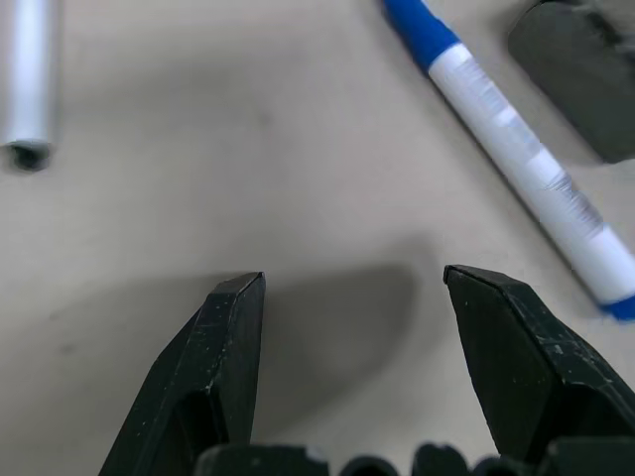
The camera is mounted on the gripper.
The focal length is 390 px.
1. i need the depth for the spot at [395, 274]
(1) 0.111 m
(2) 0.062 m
(1)
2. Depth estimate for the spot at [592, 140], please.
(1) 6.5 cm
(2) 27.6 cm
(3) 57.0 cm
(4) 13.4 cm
(4)
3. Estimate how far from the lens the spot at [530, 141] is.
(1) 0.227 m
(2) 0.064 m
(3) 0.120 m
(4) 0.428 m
(3)
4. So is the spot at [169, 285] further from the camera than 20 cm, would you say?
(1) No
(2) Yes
(1)
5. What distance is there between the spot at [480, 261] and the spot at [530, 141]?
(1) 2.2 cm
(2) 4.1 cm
(2)
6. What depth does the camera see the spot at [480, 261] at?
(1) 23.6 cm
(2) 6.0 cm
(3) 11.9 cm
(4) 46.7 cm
(3)
